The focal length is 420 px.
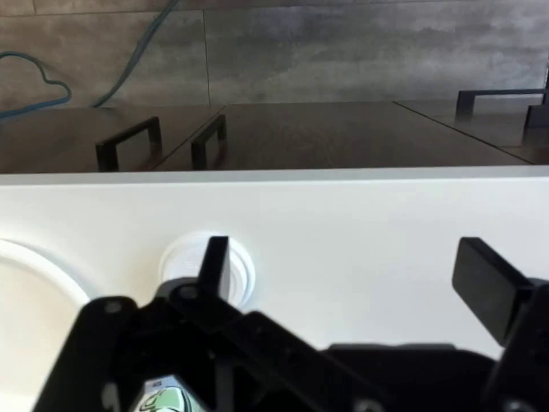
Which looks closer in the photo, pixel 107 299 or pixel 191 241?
pixel 107 299

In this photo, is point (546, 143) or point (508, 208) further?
point (546, 143)

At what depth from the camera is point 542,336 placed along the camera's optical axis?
0.092m

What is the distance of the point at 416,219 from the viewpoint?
1.236 feet

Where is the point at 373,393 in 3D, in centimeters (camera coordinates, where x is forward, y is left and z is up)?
(7.2, -1.7, -3.2)

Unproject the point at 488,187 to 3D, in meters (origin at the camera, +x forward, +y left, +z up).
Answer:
(0.366, -0.184, 0.015)

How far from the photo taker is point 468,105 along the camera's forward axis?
92.1 centimetres

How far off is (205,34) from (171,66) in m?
0.130

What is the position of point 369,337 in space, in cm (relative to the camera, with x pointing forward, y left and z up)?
(42.0, -9.4, -13.1)

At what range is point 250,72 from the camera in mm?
1175

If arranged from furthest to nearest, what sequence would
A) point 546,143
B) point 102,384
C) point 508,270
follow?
1. point 546,143
2. point 508,270
3. point 102,384

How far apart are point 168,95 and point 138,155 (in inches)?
28.78

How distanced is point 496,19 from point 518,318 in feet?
4.100

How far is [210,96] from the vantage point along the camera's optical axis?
119.8cm

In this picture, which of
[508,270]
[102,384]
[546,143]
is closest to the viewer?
[102,384]

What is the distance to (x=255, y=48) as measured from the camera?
3.785ft

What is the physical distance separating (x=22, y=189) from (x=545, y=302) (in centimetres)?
40.0

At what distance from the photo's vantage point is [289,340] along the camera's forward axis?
89 mm

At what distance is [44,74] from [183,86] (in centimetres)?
40.7

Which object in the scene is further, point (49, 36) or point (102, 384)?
point (49, 36)

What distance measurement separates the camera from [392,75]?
116.9 cm

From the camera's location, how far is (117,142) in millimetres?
502

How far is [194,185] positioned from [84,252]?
0.127 metres
